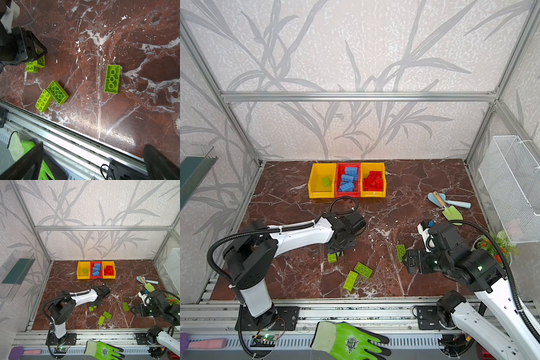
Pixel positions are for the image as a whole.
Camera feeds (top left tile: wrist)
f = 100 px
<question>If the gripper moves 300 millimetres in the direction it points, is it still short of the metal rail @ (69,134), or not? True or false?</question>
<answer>false</answer>
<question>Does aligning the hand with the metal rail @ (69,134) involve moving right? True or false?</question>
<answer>false</answer>
